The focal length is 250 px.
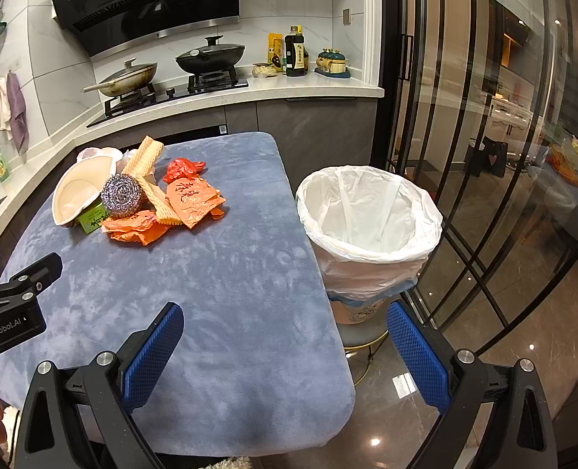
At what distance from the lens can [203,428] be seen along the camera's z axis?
0.569 ft

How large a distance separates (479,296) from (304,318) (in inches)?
26.98

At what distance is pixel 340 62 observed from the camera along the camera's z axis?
1.00 metres

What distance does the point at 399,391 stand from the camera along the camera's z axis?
776 millimetres

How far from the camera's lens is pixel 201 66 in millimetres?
855

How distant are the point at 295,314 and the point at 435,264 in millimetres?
812

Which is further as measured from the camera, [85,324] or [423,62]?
[423,62]

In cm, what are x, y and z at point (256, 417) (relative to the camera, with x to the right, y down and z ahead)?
(-3.0, 16.8, 18.7)

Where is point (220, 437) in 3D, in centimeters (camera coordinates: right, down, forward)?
(-6.1, 18.6, 16.8)

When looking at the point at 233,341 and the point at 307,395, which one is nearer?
the point at 307,395

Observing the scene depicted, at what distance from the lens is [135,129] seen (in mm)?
799

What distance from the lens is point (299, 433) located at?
0.18 m

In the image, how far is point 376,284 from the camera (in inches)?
14.49

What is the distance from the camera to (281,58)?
1156 mm

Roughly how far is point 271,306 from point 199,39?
1.45 metres

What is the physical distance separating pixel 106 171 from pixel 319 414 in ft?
1.78

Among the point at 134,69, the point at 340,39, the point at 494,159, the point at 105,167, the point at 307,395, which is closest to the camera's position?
the point at 307,395
